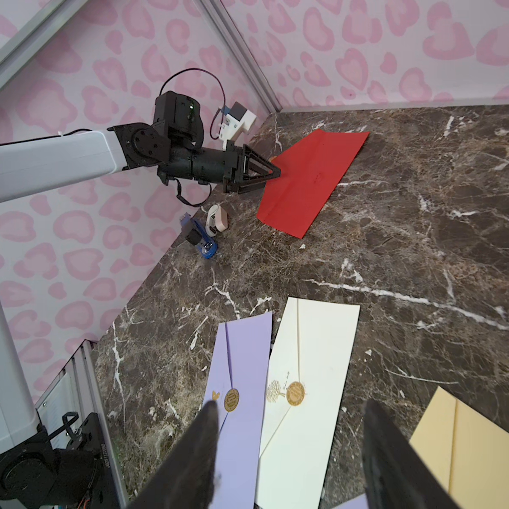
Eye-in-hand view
Exercise: find the lateral displacement from the fingertips to the gold seal located at (295, 392). (in centimetres)

right by 0.7

Does the lilac envelope located at (238, 369) lie closer than 80 cm to the tips of the claw? True or false?

True.

How deep is the gold seal located at (295, 392) relative to the fingertips, in the gripper's pointing direction? (in centimetres) Just the number.

17.6

